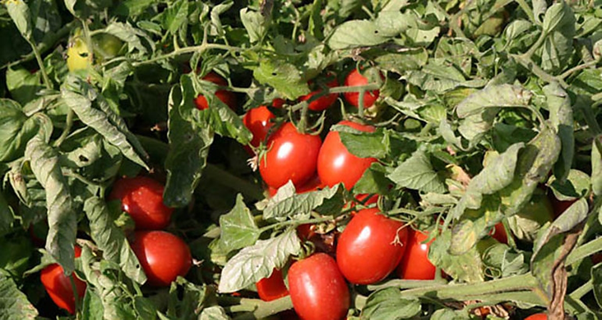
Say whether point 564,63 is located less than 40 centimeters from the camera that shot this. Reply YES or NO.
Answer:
NO
